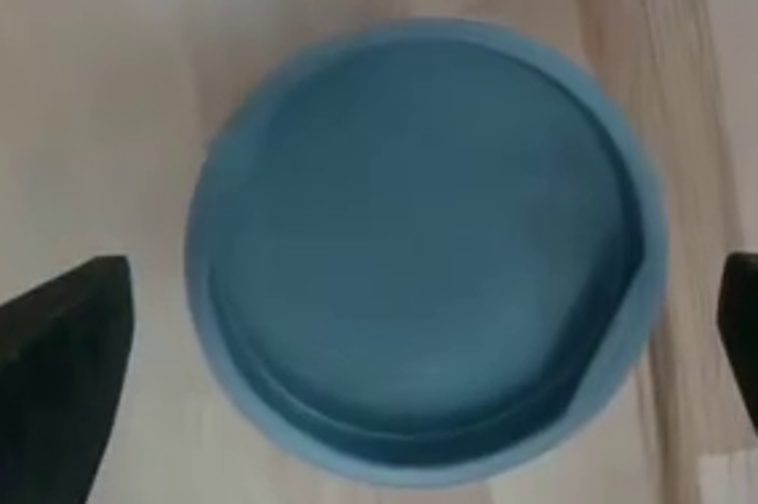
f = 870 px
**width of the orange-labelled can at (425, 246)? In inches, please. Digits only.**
2.5

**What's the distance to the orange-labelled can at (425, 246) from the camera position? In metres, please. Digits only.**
0.116

